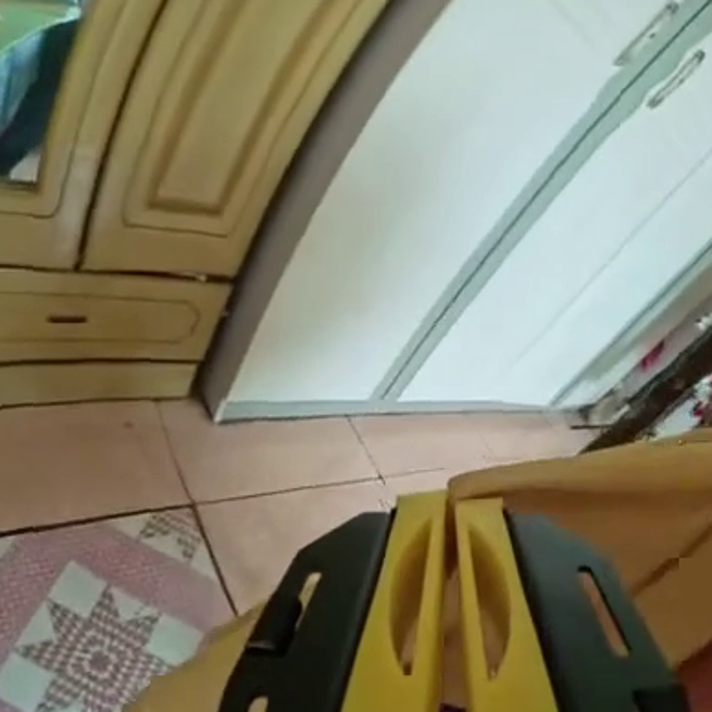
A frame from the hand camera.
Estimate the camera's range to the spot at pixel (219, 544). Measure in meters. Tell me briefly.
Its depth is about 1.20 m.

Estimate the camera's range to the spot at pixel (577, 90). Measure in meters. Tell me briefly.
Its depth is about 1.06 m.

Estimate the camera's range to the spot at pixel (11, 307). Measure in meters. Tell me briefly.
Its depth is about 1.02 m.

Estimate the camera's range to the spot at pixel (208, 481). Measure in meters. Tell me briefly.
Its depth is about 1.33 m.

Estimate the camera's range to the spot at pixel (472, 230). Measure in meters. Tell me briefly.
Its depth is about 1.33 m.

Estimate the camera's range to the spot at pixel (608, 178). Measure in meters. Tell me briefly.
Its depth is about 1.34 m.

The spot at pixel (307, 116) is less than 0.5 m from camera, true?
No

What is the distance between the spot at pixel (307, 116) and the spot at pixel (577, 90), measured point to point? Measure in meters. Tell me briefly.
Roughly 0.58 m.

